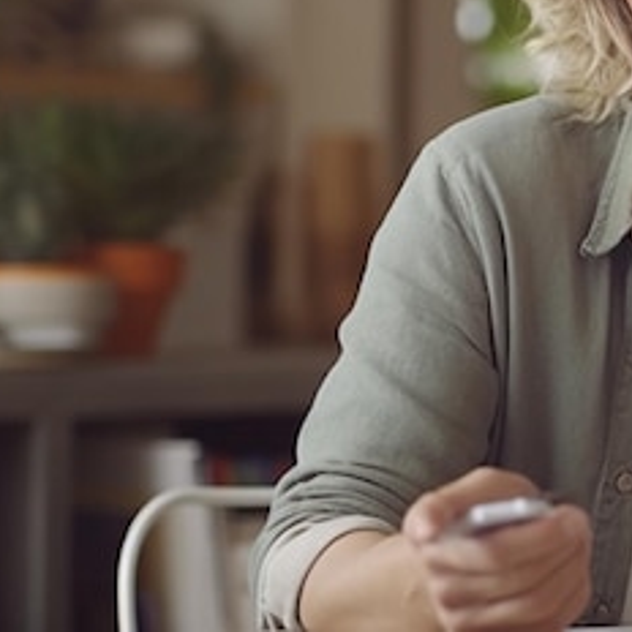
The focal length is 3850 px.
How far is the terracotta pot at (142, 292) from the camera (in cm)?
495.7
